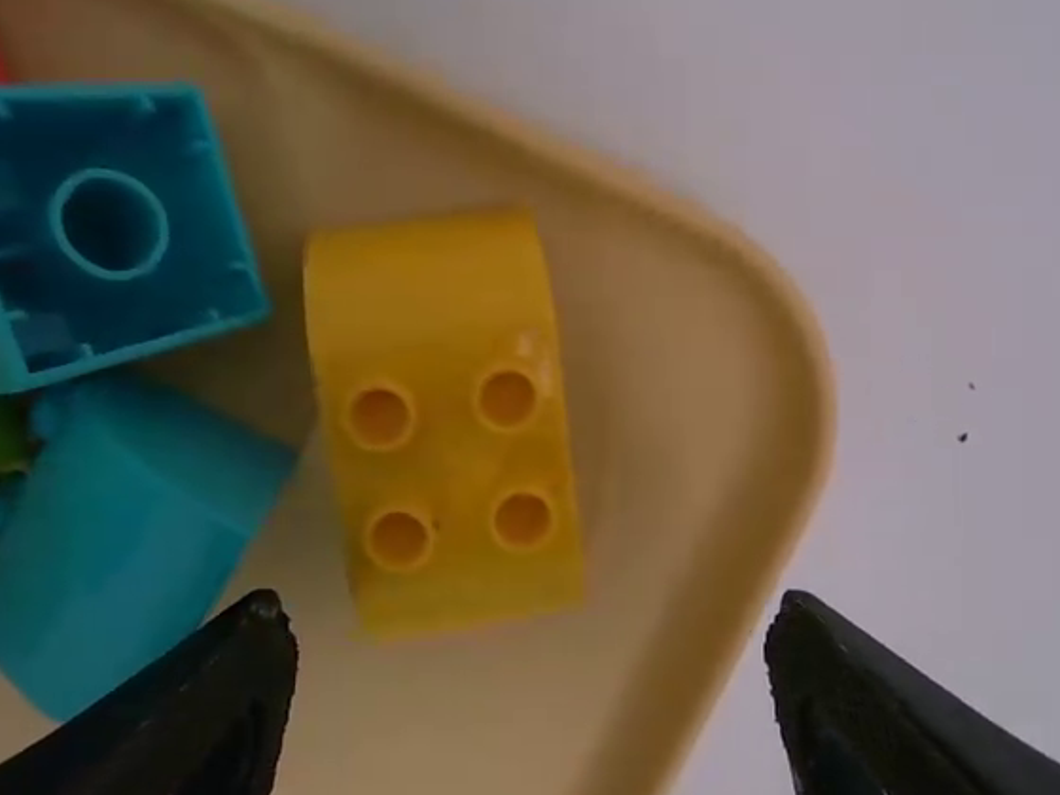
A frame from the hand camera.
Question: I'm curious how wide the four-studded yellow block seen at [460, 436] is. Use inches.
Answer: 1.2 in wide.

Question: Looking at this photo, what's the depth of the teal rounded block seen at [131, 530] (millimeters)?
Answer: 90 mm.

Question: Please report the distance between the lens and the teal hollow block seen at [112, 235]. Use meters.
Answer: It's 0.094 m away.

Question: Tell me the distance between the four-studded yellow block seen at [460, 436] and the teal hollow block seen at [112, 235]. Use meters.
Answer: 0.051 m

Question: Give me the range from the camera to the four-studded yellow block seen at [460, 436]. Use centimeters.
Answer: I'd say 9.7 cm.

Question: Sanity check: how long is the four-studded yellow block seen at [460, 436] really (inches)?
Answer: Maybe 2.2 in.

